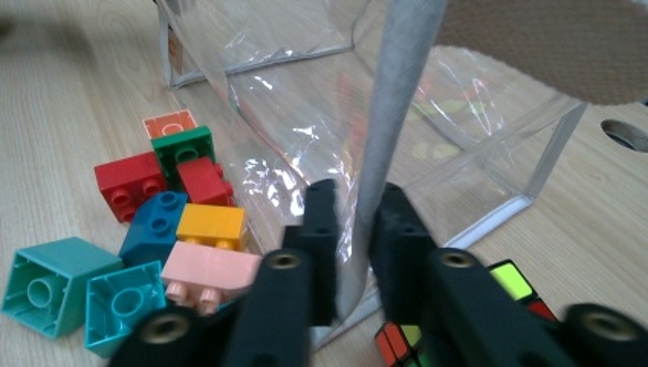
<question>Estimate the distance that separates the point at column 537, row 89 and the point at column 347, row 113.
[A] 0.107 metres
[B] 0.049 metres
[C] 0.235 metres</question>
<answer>C</answer>
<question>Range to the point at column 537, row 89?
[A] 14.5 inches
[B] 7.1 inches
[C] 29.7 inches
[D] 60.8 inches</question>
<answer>A</answer>
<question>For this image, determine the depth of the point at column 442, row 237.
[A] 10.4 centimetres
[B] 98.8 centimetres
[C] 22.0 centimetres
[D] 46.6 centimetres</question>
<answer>C</answer>
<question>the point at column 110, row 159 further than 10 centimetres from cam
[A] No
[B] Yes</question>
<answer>B</answer>
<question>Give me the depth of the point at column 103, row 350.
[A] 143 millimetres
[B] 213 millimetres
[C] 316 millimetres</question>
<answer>A</answer>
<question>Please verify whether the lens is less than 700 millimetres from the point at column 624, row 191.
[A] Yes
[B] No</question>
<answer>A</answer>
